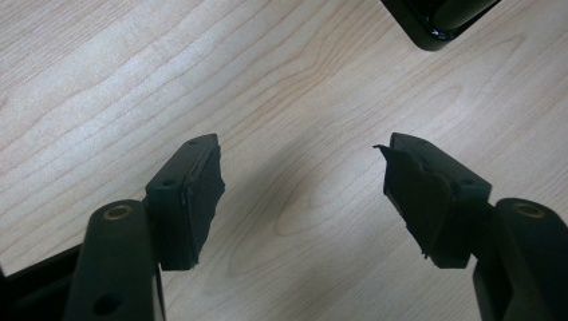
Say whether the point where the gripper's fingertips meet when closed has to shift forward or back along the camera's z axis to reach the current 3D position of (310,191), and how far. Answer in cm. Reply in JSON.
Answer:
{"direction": "forward", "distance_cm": 4.2}

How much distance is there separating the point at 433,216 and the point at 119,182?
0.443ft

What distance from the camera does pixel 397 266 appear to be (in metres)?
0.153

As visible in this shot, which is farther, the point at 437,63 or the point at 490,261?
the point at 437,63

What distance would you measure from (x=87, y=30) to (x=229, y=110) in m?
0.078

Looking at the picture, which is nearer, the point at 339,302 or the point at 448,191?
the point at 448,191

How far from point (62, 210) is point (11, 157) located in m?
0.034

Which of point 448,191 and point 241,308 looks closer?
point 448,191

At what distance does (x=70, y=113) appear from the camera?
0.138 metres

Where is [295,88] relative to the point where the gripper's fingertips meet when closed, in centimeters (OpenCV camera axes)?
(0.1, -3.2, 4.2)

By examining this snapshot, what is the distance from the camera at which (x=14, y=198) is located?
135 mm

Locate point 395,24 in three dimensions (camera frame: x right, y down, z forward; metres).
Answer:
(0.060, -0.074, 0.156)

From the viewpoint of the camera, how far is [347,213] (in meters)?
0.152

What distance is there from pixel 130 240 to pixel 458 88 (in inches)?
6.75

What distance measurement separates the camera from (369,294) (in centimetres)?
15.2

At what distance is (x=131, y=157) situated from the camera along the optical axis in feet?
0.462

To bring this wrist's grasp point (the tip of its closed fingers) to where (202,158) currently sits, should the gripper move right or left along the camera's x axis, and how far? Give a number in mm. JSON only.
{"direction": "left", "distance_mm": 30}

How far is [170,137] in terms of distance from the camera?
0.469 feet

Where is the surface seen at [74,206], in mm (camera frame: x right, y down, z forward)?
(-100, 22, 138)

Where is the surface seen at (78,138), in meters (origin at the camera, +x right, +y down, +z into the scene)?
(-0.099, -0.011, 0.138)

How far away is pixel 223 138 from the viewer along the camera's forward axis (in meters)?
0.146

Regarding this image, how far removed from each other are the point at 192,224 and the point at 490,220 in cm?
7.5

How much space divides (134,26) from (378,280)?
0.587 ft

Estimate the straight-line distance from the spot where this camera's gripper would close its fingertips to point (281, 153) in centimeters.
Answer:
4.1

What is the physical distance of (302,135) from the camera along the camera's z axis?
15.0 centimetres
